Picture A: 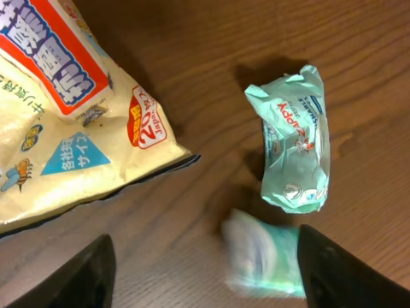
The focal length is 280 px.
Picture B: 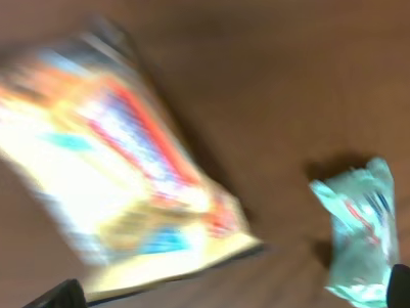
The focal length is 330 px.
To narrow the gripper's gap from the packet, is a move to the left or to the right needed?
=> Right
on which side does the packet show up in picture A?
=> Right
